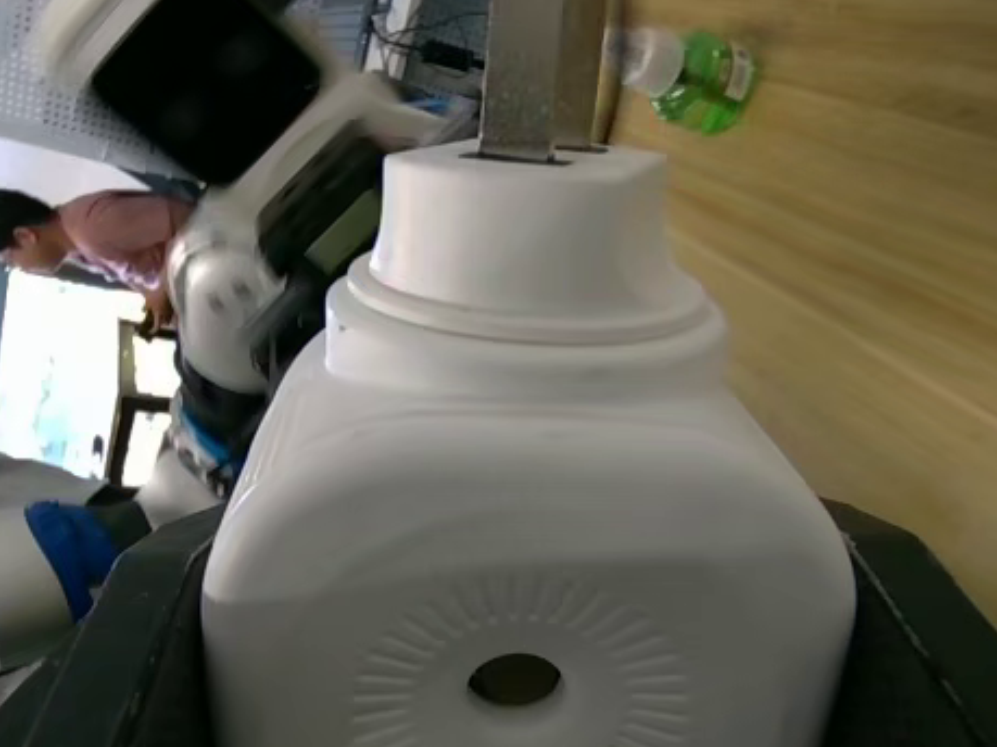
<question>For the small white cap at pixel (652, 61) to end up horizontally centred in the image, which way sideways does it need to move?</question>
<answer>left</answer>
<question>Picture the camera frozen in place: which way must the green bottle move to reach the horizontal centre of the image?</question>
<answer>left</answer>
